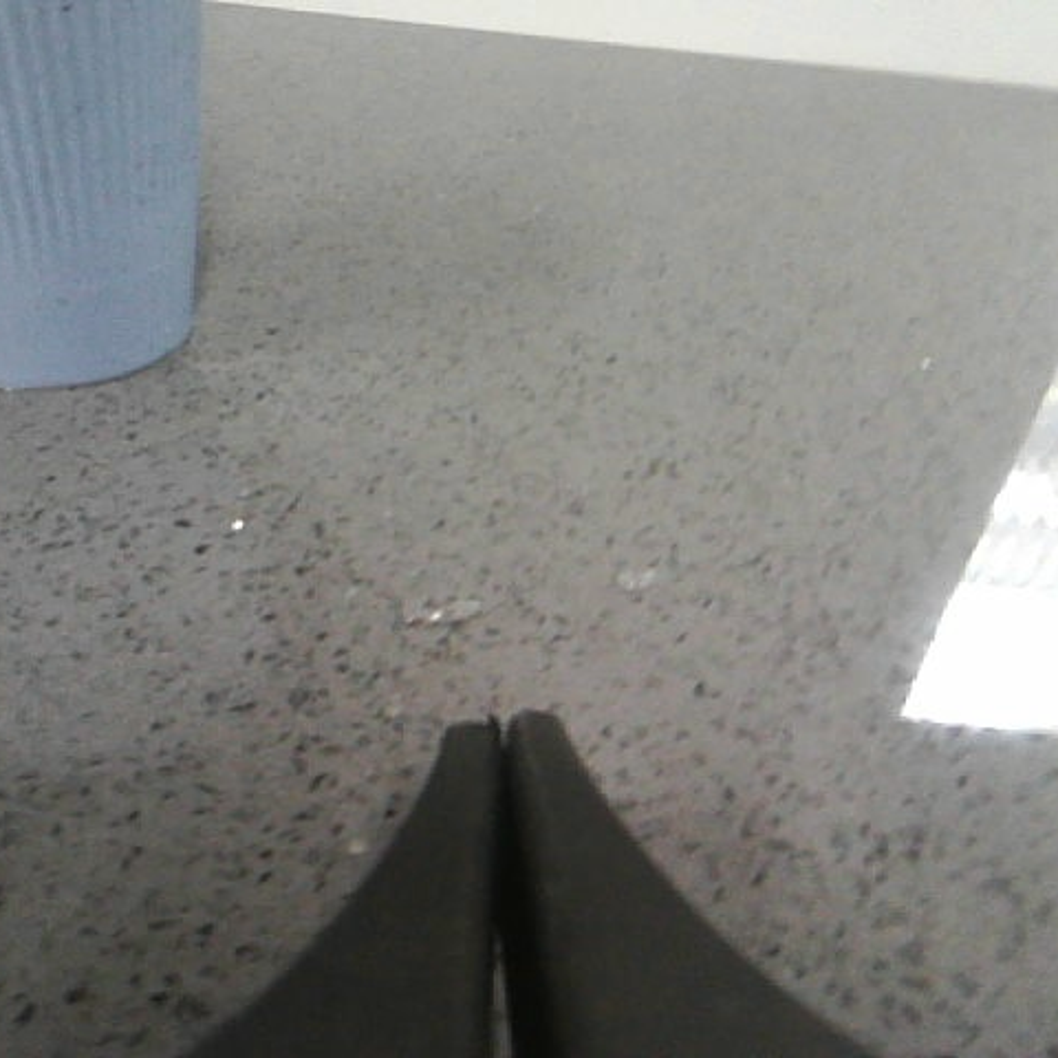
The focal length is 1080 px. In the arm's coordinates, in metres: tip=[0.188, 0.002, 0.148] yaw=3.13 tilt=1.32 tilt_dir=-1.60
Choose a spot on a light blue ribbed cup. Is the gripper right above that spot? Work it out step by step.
Light blue ribbed cup: pixel (23, 133)
Where the gripper would land: (500, 983)
Error right in the image: about -0.086 m
Error up in the image: about 0.122 m
Image right, in the arm's axes = (cos(yaw), sin(yaw)) = (cos(3.13), sin(3.13)) = (-1.000, 0.012)
Image up, in the arm's axes = (-sin(yaw), cos(yaw)) = (-0.012, -1.000)
Move = error right * image right + error up * image up = -0.086 * (-1.000, 0.012) + 0.122 * (-0.012, -1.000) = (0.085, -0.123) m
Goal = tip + move = (0.188, 0.002) + (0.085, -0.123) = (0.273, -0.121) m
Distance to move = sqrt(0.085^2 + (-0.123)^2) = 0.150 m
Lined up (within 0.02 m)? 0.150 >= 0.02, so no
